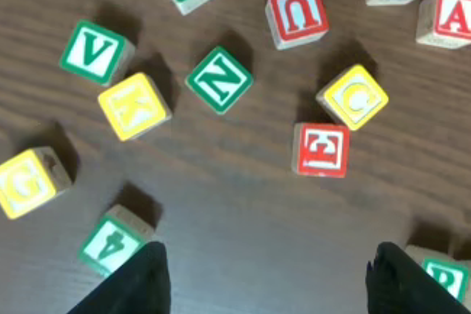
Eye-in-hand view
Operator: Depth of the red-edged block located at (296, 13) from the viewer? Answer in a sentence.
Robot: The distance from the camera to the red-edged block located at (296, 13) is 0.281 m.
Operator: How much do the fingers need to go left or right to get in line with the red-edged block located at (296, 13)? Answer in a sentence.
Robot: The lateral move that lines the hand up with the red-edged block located at (296, 13) is 0.018 m right.
Operator: gripper pushed 0.08 m where it points... still short of the wooden block located at (28, 180)?
Robot: Yes.
Operator: what sideways move puts the gripper in line with the wooden block located at (28, 180)? Answer in a sentence.
Robot: Lining my fingers up with the wooden block located at (28, 180) takes a sideways move of 0.134 m left.
